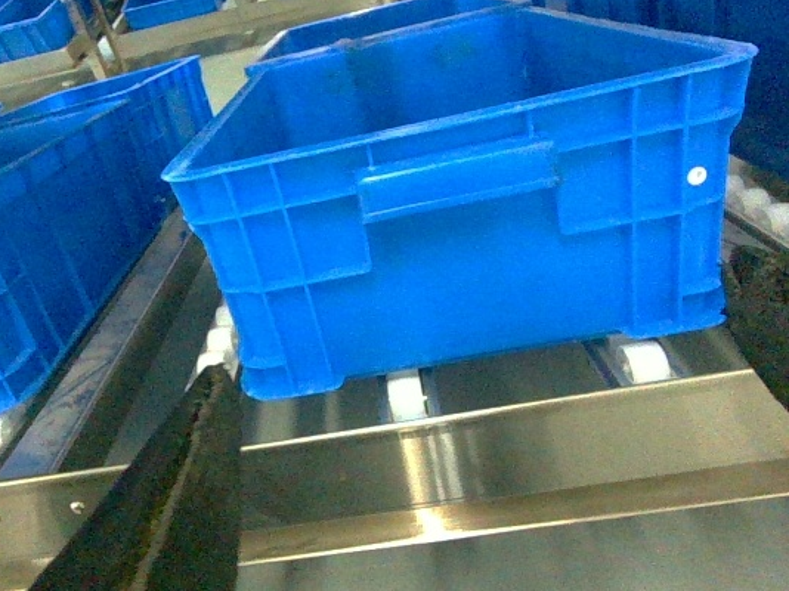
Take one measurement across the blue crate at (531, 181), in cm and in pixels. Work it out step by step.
Real size ~ 29.8 cm
Opposite edges: (200, 236), (726, 149)
Apparent size = sqrt((726 - 200)**2 + (236 - 149)**2) = 533 px
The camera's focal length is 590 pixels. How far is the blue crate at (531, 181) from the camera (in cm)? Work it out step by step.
Distance = focal length * real size / apparent size = 590 * 29.8 / 533 = 33.0 cm
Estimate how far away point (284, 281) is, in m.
0.36
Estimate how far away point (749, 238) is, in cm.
42.1
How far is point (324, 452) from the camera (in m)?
0.34
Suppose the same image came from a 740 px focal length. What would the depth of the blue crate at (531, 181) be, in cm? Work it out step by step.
Distance = focal length * real size / apparent size = 740 * 29.8 / 533 = 41.4 cm
